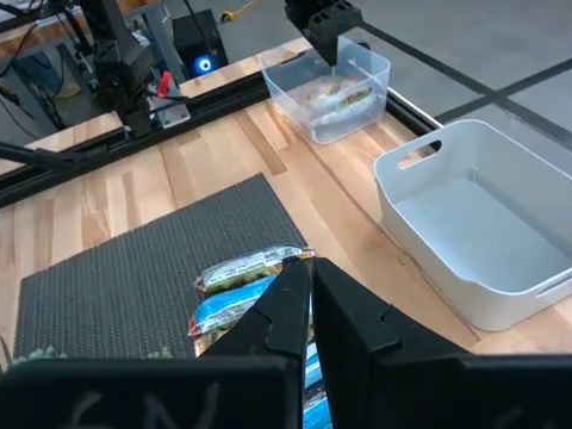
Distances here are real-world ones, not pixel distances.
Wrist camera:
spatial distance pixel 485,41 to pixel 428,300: 2.481 m
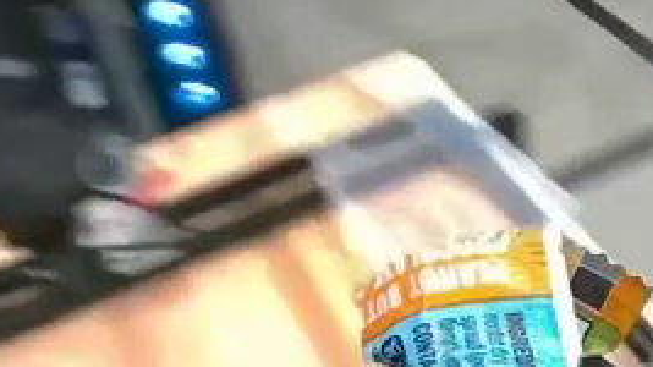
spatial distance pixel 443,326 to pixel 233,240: 0.655 m
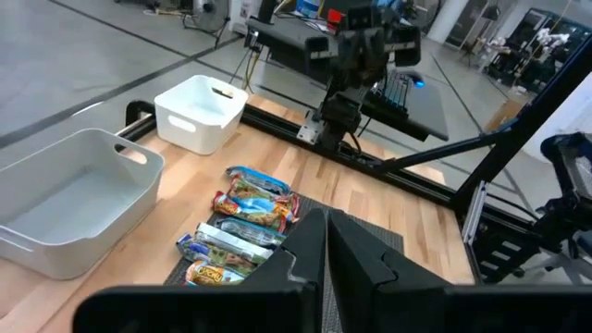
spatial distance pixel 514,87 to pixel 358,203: 5.816 m
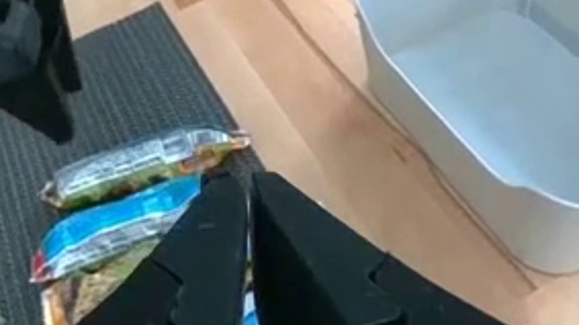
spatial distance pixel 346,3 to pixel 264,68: 0.089 m
